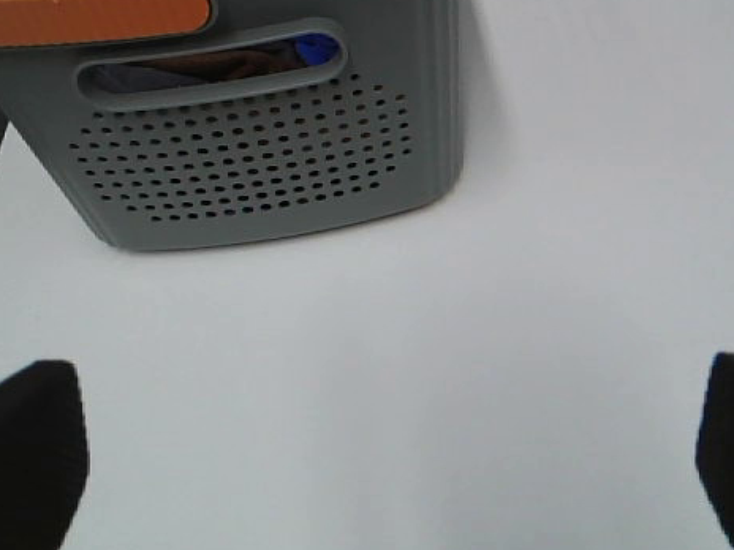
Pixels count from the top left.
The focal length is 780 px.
How distant is the point at (38, 8) from point (401, 405)? Report lengths in inches.

9.5 inches

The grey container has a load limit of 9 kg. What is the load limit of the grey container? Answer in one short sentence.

Its load limit is 9 kg.

how far behind the point at (38, 8), depth-wise, is point (98, 405)? Report lengths in inches.

4.3 inches

How far is it from the basket at (269, 147) over to point (518, 471)? Report lengths in inches.

7.8 inches

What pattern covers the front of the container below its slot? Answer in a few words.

Rows of small round holes

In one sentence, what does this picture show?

A grey plastic basket with fabric-like contents and an orange object at its top sits on a plain white surface, with two dark gripper fingers at the photo's lower edges.

what depth is the basket at (269, 147) at
Report lengths in inches.

15.5 inches

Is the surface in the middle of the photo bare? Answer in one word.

Yes

